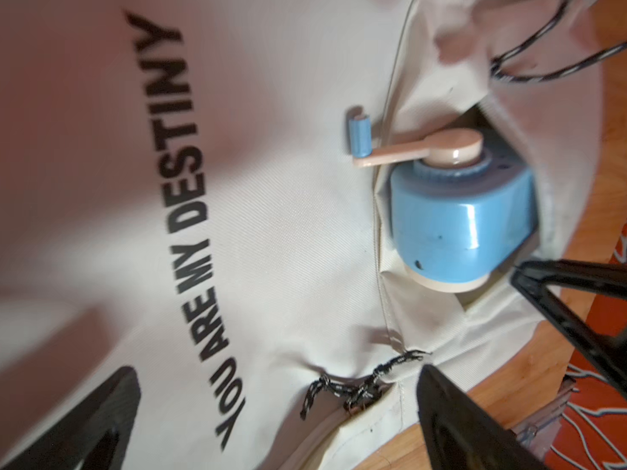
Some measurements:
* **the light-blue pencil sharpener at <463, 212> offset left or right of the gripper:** Right: 86 mm.
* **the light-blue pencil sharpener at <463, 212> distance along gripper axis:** 55 mm.
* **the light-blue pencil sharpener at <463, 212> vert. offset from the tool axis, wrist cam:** Up: 32 mm.
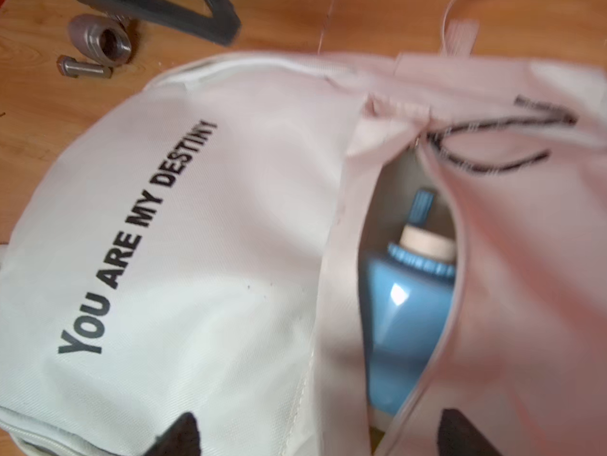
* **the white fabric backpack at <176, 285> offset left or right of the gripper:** Left: 73 mm.
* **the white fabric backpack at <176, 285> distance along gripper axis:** 70 mm.
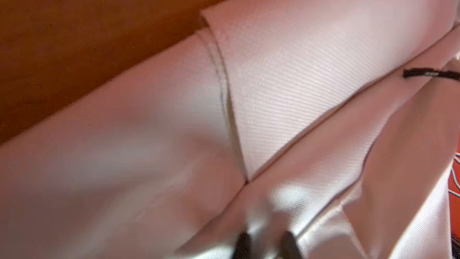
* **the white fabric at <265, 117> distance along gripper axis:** 14 mm.
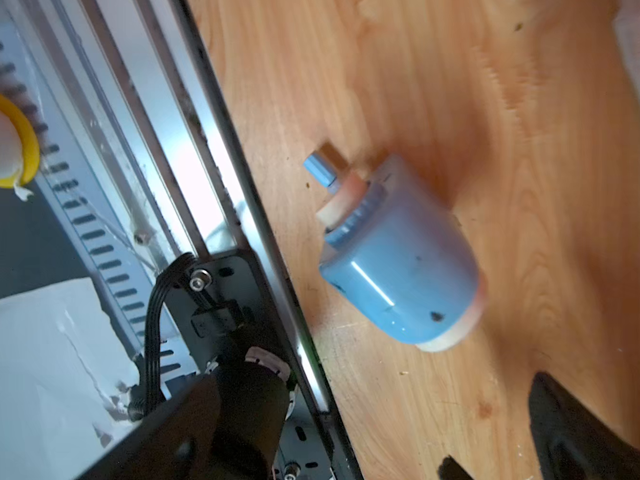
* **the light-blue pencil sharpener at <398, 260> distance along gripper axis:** 43 mm.
